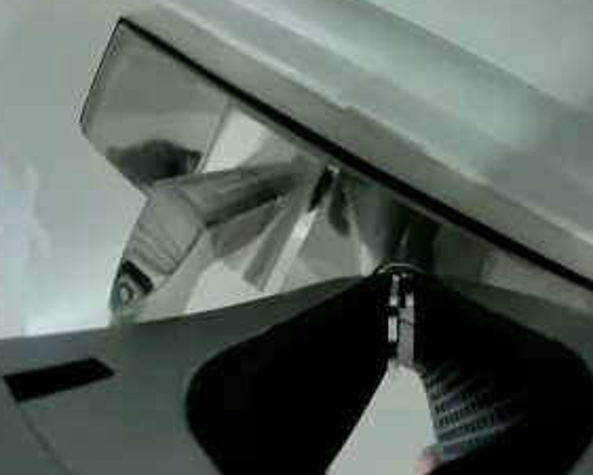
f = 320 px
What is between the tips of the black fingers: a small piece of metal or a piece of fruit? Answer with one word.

Metal

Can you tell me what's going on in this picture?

A gripper with black fingers is reaching up to a shiny metal plate with a handle on it, set against a pale surface.

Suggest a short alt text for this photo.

Black gripper fingers close around a small metal piece beside a shiny metal handle.

What's the as-the-crow-flies distance from point (176, 199) to point (323, 115) in millimeters? A rough figure will do.

68 millimetres

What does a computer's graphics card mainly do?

Renders images for display

At what distance from the camera does the lock plate near (174, 102) appear in millimeters? A rough figure will do.

145 millimetres

Tell me the distance between the lock plate near (174, 102) and point (505, 279). Report lengths in millimeters. A rough figure will do.

165 millimetres

